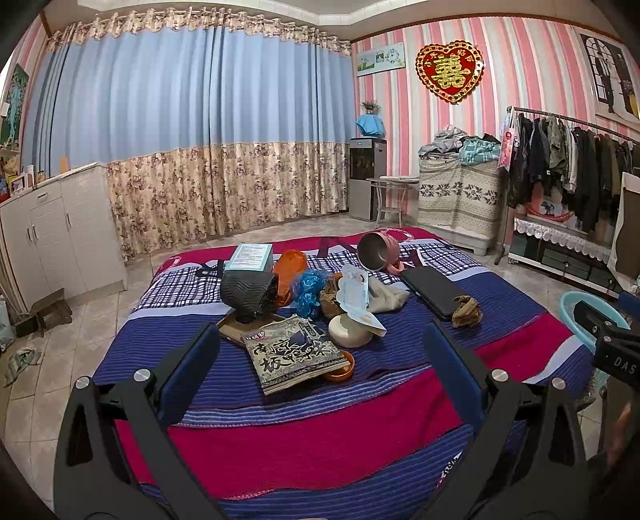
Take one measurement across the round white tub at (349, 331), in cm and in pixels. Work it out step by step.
Real span ≈ 5.7 cm
Opposite edges: (329, 322), (366, 344)
Apparent span = sqrt((366 - 329)^2 + (344 - 322)^2) = 43 px
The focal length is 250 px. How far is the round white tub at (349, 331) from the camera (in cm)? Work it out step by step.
Distance = focal length * real span / apparent span = 250 * 5.7 / 43 = 33.1 cm
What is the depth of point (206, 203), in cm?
221.5
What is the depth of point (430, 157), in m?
1.993
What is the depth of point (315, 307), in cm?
35.3
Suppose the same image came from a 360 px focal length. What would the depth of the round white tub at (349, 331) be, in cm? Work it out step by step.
Distance = focal length * real span / apparent span = 360 * 5.7 / 43 = 47.7 cm
